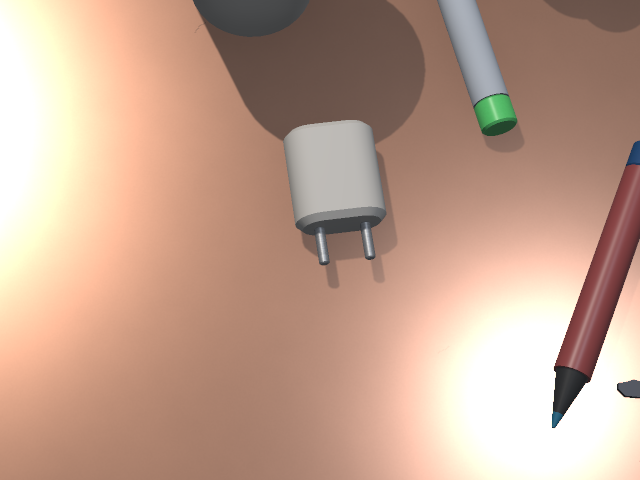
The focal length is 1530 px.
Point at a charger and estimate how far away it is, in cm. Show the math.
Position in the image: (335, 182)
Edge pixels: (292, 198), (381, 185)
Apparent size = √((381 - 292)² + (198 - 185)²) = 90 px
Real size ≈ 3.7 cm
Distance = focal length · real size / apparent size = 1530 · 3.7 / 90 = 62.9 cm
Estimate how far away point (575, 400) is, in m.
0.619
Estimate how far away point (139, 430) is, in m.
0.607
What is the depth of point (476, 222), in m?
0.644
